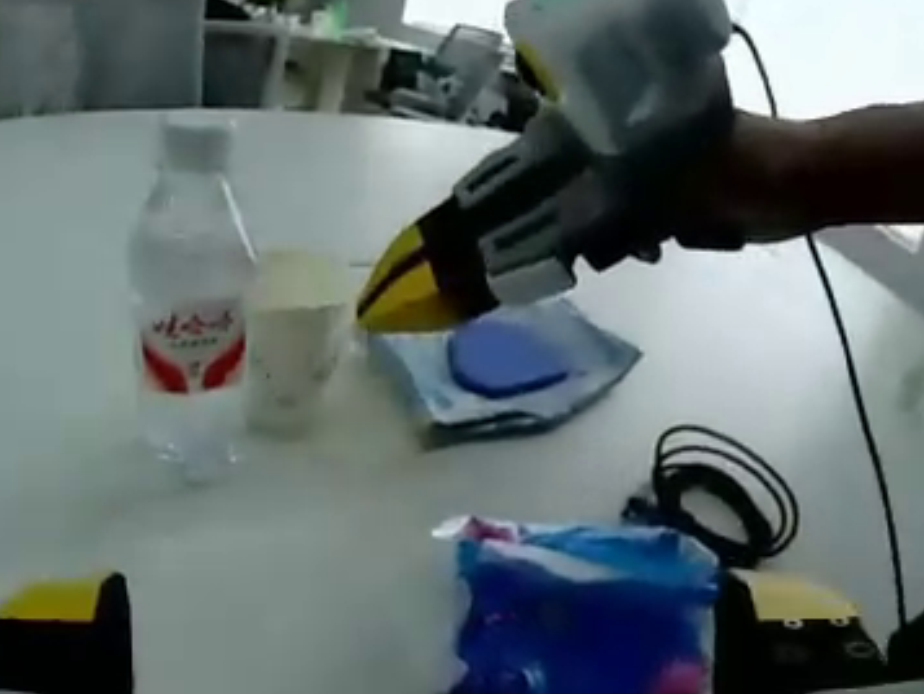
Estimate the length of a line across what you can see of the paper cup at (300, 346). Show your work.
True span: about 10.4 cm
Opposite edges: (300, 252), (300, 433)
Span in pixels = 433 - 252 = 181 px
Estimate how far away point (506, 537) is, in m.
0.259
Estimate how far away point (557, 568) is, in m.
0.213
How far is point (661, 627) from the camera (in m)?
0.207
